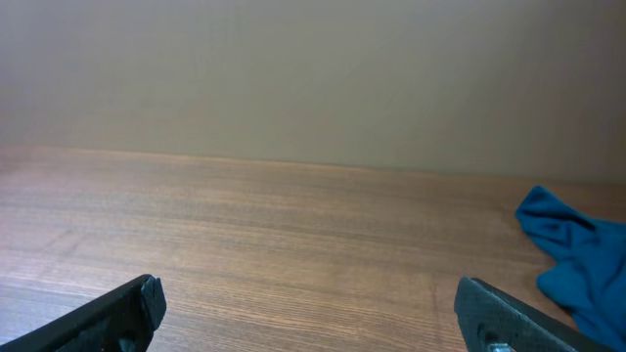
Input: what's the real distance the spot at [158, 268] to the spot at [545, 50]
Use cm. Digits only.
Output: 63.1
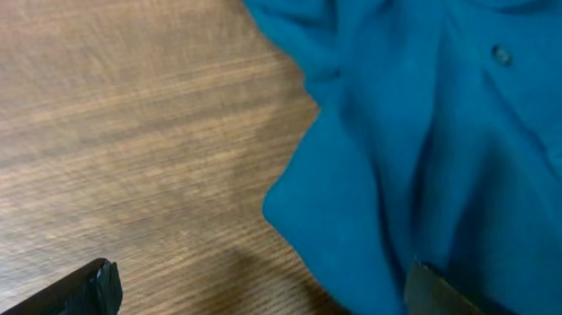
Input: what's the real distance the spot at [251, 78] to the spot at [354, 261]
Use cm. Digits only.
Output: 9.0
